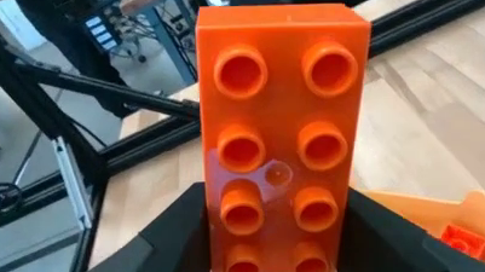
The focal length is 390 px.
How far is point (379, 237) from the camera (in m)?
0.072
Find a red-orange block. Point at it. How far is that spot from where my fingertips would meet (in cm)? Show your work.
Where the fingertips would meet: at (274, 199), depth ~ 10.9 cm
Red-orange block: at (282, 52), depth ~ 7.2 cm
Forward = object depth - fingertip depth = 7.2 - 10.9 = -3.7 cm
Right of the fingertips ~ -0.2 cm
Down from the fingertips ~ -3.3 cm
Distance = sqrt(forward**2 + right**2 + down**2) = sqrt((-3.7)**2 + (-0.2)**2 + (-3.3)**2) = 5.0 cm
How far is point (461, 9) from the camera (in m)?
0.572
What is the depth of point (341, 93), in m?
0.073
